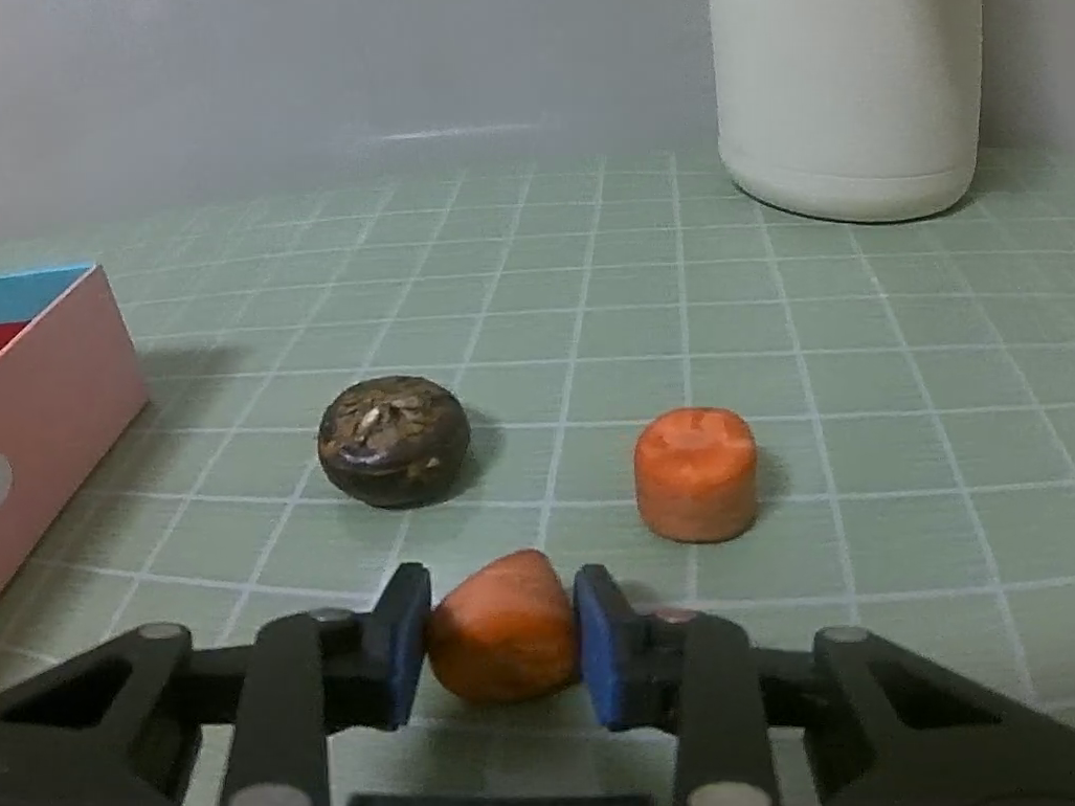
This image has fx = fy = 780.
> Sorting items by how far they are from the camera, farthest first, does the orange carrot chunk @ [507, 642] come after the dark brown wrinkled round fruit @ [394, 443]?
Yes.
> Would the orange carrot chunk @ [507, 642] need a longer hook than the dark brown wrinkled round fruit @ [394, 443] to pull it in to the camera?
No.
